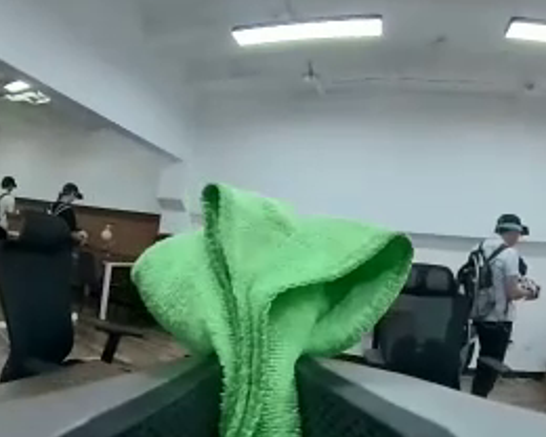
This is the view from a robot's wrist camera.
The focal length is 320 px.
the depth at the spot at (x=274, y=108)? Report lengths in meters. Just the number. 3.73
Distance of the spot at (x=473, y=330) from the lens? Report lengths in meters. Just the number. 1.91
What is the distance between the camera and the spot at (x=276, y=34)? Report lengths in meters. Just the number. 2.22
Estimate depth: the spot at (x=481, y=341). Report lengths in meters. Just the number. 1.87
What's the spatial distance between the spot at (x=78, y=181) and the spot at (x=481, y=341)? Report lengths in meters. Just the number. 5.21
